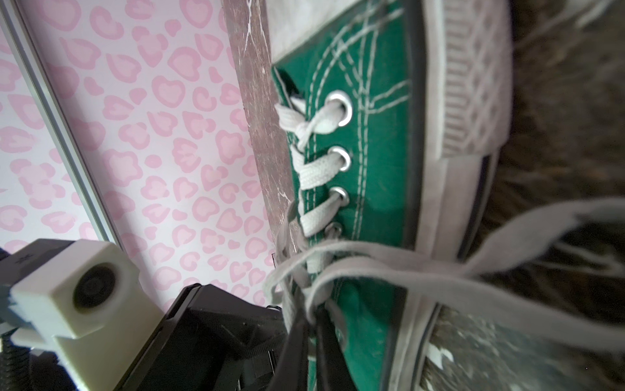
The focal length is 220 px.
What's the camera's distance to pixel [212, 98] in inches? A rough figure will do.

It's 23 inches away.

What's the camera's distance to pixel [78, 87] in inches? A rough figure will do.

It's 19 inches away.

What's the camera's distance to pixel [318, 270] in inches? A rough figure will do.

It's 4 inches away.

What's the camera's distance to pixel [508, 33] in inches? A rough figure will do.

It's 2 inches away.

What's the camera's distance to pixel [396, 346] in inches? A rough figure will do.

It's 4 inches away.

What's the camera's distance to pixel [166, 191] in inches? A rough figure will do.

It's 24 inches away.

